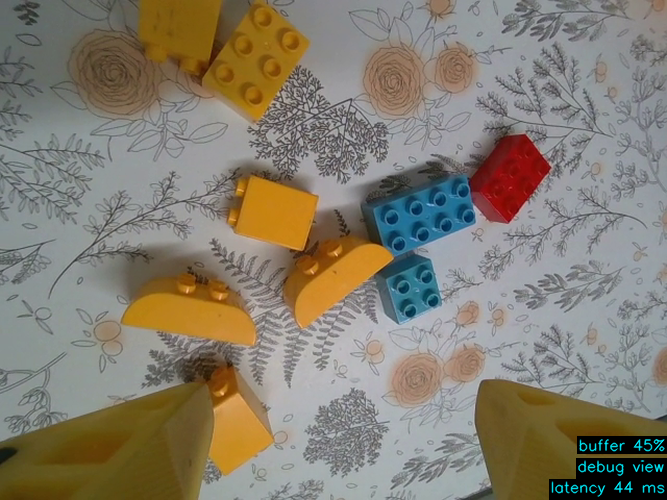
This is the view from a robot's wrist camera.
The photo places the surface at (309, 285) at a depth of 21.0 centimetres.
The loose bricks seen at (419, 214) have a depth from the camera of 23.3 centimetres.
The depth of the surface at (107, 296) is 21.0 centimetres.
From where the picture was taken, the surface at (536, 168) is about 25.6 centimetres away.
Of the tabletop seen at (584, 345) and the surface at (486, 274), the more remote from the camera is the tabletop seen at (584, 345).
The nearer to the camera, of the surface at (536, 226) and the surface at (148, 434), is the surface at (148, 434).
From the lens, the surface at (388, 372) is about 27.3 centimetres away.
